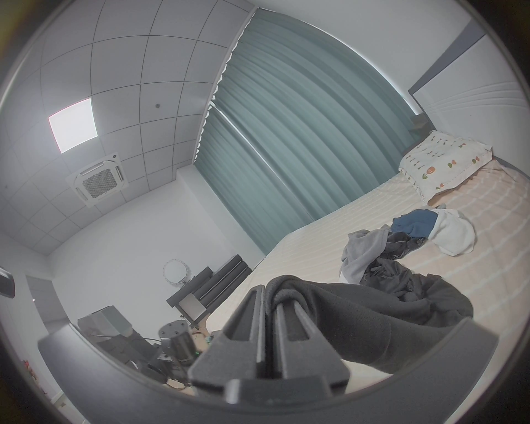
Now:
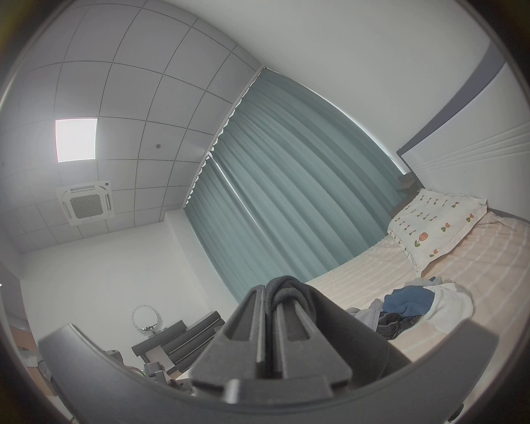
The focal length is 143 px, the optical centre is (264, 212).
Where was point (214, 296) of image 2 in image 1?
[234, 241]
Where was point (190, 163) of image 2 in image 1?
[193, 116]
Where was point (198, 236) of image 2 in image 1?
[213, 188]
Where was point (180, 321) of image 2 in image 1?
[207, 267]
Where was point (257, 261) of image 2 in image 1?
[272, 203]
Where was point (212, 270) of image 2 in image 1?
[230, 217]
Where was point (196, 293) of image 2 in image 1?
[218, 241]
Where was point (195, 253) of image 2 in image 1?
[212, 204]
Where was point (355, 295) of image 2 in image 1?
[365, 224]
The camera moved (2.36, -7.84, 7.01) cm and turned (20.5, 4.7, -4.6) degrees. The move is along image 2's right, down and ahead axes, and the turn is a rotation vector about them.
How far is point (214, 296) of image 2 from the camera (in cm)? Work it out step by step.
In image 1: (234, 241)
Lens distortion: too large to triangulate
Estimated depth ≈ 244.7 cm
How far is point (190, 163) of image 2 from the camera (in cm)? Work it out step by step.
In image 1: (193, 116)
Lens distortion: too large to triangulate
Estimated depth ≈ 233.4 cm
